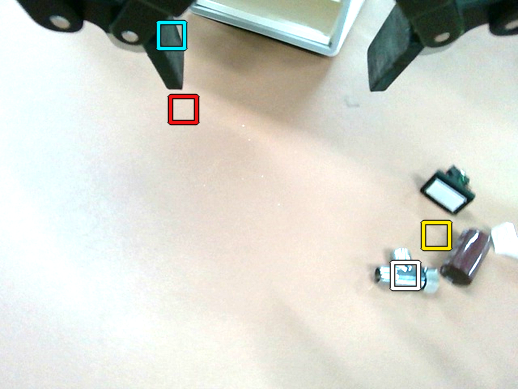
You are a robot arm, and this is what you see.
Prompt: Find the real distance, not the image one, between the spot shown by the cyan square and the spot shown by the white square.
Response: approx. 294 millimetres

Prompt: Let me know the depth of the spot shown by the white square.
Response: approx. 307 millimetres

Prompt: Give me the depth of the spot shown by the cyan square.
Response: approx. 132 millimetres

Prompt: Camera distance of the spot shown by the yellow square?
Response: approx. 360 millimetres

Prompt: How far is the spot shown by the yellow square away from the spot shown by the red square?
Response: approx. 355 millimetres

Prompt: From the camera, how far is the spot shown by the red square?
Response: approx. 428 millimetres

